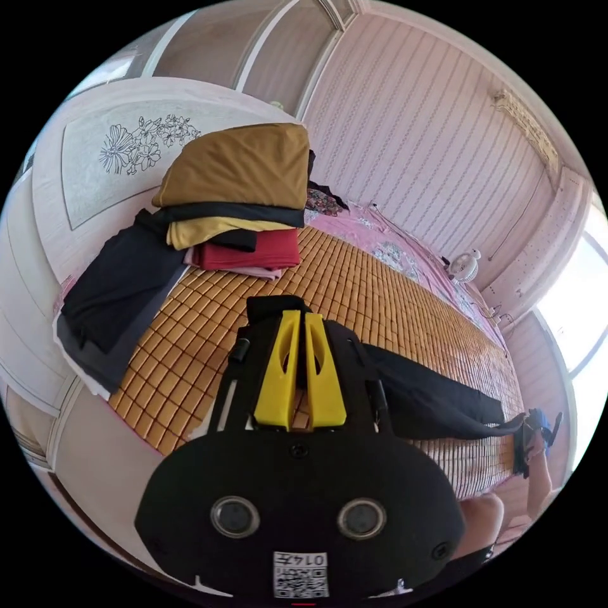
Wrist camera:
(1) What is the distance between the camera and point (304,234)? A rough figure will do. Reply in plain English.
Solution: The camera is separated from point (304,234) by 81 centimeters.
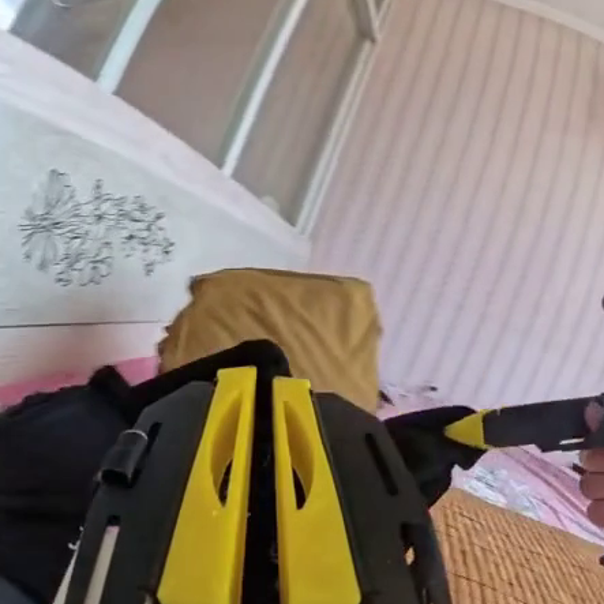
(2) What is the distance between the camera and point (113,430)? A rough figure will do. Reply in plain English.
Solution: The camera is separated from point (113,430) by 47 centimeters.
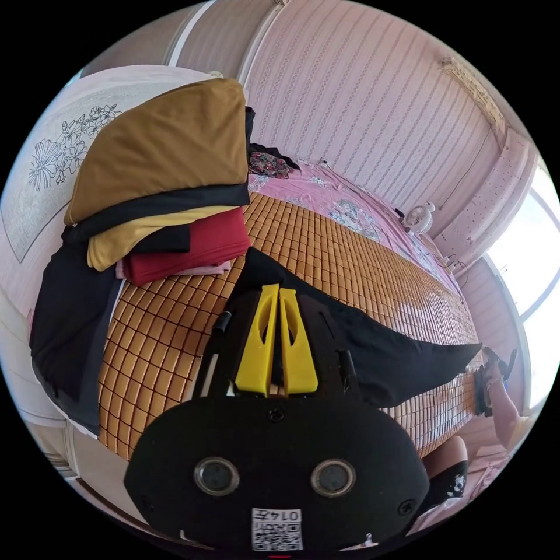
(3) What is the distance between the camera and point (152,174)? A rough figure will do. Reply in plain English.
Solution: The camera is separated from point (152,174) by 18 centimeters.
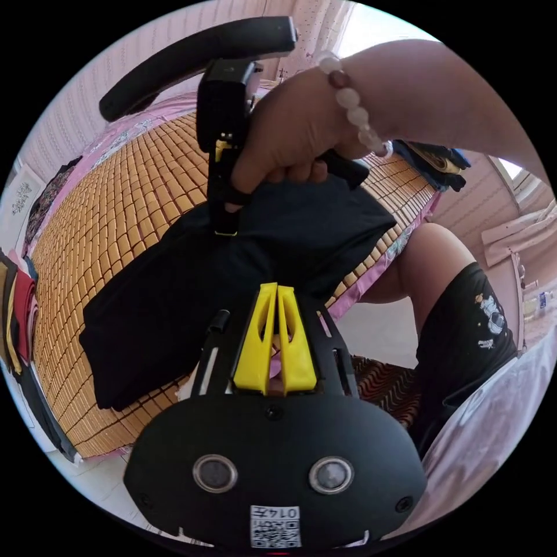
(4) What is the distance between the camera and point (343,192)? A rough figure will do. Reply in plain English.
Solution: The camera is separated from point (343,192) by 31 centimeters.
